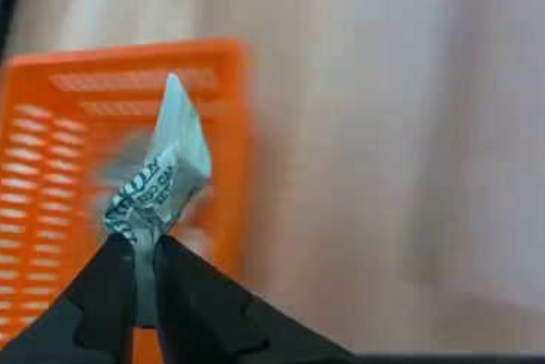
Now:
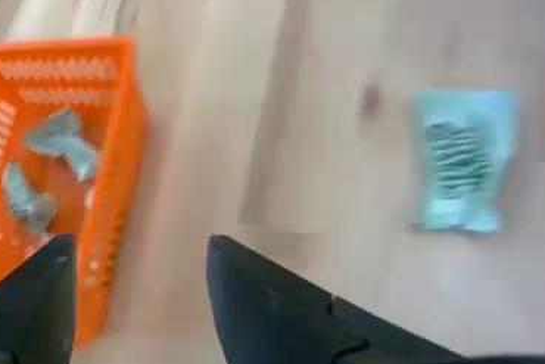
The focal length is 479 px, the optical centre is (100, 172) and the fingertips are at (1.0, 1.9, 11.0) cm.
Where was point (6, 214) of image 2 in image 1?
[88, 235]
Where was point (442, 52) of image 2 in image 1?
out of view
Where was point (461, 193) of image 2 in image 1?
out of view
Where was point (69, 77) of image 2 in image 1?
[152, 87]
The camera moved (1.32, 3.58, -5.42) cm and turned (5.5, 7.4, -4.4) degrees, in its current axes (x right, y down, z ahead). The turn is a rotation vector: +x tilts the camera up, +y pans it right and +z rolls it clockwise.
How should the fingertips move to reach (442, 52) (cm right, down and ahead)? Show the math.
Same point in image 1: out of view, so can't triangulate
Depth by eye: about 21.2 cm
Right of the camera: about 15.4 cm
Down from the camera: about -5.4 cm
From the fingertips = (right, down, depth) - fingertips = (15.4, -5.4, 21.2) - (1.0, 1.9, 11.0) = (14.4, -7.3, 10.2) cm
Between the fingers? no
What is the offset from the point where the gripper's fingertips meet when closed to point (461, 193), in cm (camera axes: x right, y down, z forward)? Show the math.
Same point in image 1: out of view, so can't triangulate
Depth by eye: about 18.6 cm
Right of the camera: about 14.2 cm
Down from the camera: about 0.8 cm
From the fingertips = (right, down, depth) - fingertips = (14.2, 0.8, 18.6) - (1.0, 1.9, 11.0) = (13.2, -1.1, 7.6) cm
Between the fingers? no
